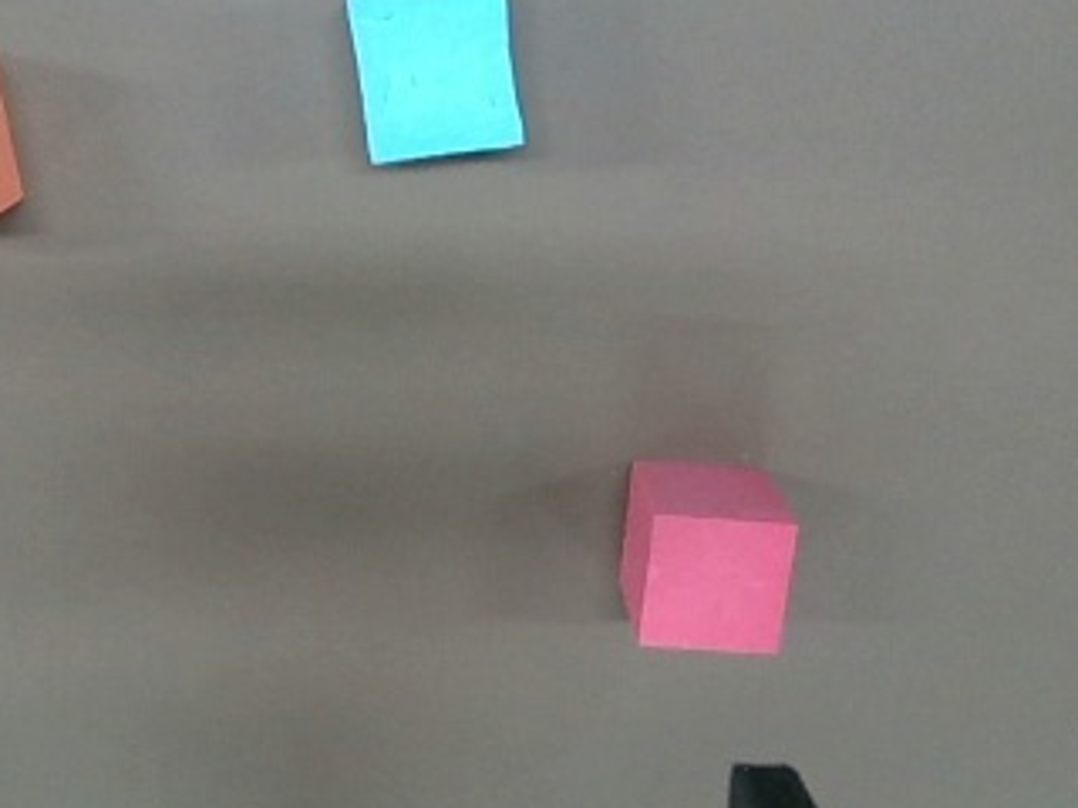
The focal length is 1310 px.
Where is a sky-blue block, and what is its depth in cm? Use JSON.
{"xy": [432, 42], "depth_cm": 46.9}
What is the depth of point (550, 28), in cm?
52.4
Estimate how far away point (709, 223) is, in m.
0.545
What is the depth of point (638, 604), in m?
0.528
